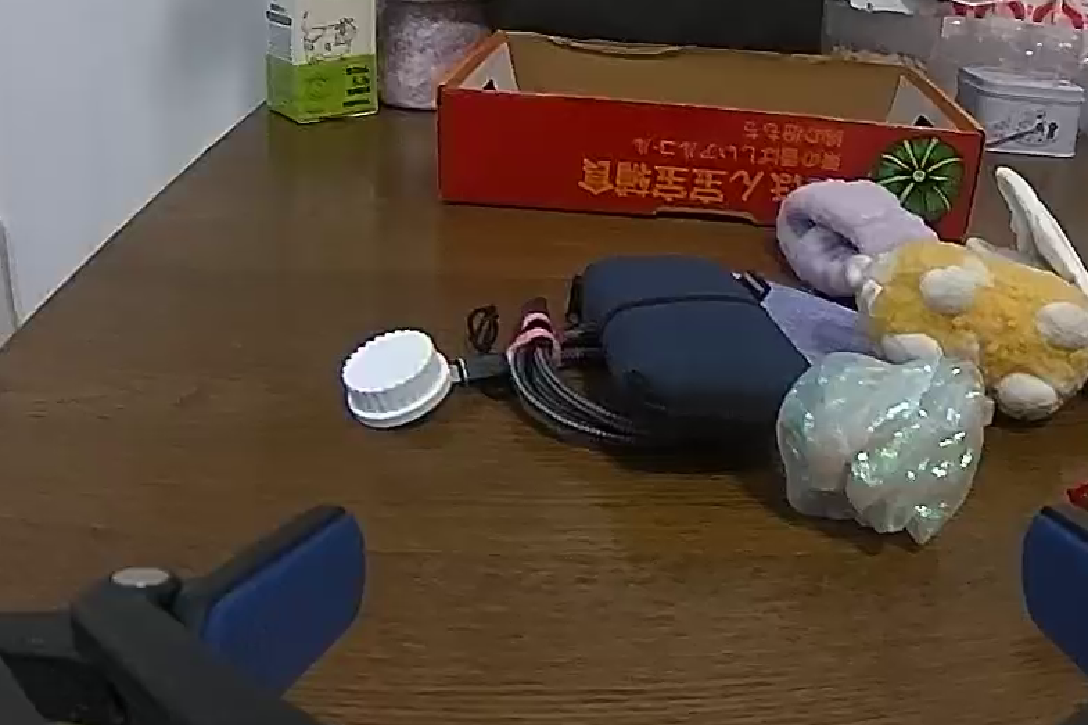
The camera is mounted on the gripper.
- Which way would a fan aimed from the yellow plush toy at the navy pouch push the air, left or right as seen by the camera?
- left
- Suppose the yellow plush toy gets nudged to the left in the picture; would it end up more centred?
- yes
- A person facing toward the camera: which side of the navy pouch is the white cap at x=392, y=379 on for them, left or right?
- right
